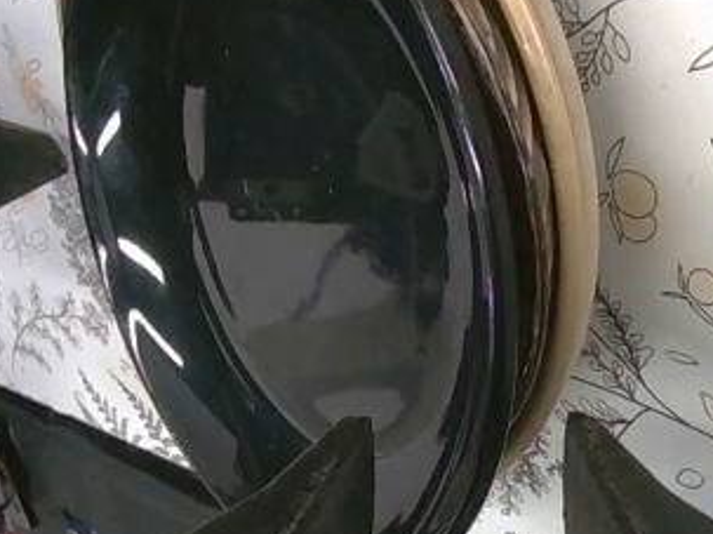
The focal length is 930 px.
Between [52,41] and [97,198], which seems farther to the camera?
[52,41]

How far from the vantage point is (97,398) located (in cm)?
38.9

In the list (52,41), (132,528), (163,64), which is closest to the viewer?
(163,64)

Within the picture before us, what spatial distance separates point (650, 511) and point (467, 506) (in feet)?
0.18

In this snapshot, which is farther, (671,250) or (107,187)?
(107,187)

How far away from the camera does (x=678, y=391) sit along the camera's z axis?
166 millimetres

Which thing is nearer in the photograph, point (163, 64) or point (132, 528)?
point (163, 64)

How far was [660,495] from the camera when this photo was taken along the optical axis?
101 millimetres

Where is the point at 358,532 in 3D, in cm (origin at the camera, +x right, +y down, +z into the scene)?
(0.0, 3.5, 12.1)

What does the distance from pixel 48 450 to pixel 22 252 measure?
0.13 meters

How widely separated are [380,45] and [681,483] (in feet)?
0.33

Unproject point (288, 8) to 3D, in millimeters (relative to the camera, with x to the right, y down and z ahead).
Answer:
(-12, -45, 168)

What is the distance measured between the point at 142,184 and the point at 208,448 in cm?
6.4

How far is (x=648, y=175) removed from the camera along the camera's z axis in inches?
6.11

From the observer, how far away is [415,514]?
0.16 metres

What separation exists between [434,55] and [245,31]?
0.07 m

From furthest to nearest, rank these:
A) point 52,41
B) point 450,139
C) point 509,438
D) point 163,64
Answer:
point 52,41, point 163,64, point 509,438, point 450,139

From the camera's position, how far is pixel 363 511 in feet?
0.41

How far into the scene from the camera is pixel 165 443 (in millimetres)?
355

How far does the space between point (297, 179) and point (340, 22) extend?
0.04 metres

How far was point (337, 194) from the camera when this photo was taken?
17.7cm

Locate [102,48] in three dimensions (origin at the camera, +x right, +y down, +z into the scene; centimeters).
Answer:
(-5.6, -4.8, 21.6)

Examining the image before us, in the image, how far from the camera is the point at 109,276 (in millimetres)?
242
